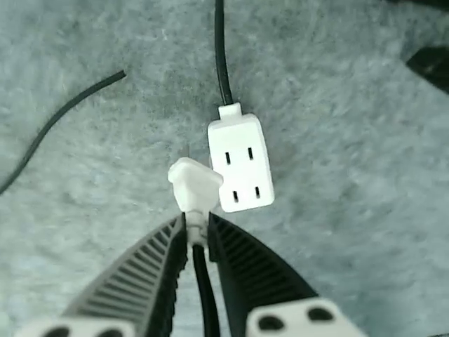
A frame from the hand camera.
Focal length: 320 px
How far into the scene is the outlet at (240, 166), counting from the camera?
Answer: Somewhere near 16.8 cm.
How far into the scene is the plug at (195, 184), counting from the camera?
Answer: Somewhere near 13.7 cm.
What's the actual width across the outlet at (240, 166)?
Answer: Best guess: 3.0 cm.
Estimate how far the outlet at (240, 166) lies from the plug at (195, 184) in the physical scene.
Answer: Around 3.8 cm, point to point.
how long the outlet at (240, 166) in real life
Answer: It comes to about 5.7 cm.
